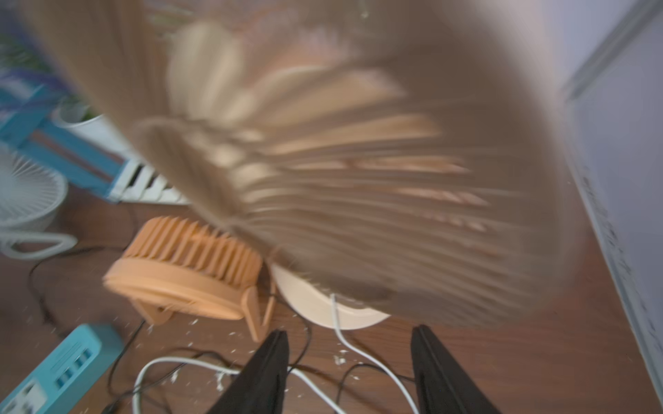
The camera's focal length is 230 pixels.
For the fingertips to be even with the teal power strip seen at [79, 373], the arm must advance 0.096 meters.
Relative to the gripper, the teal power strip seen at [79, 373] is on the left.
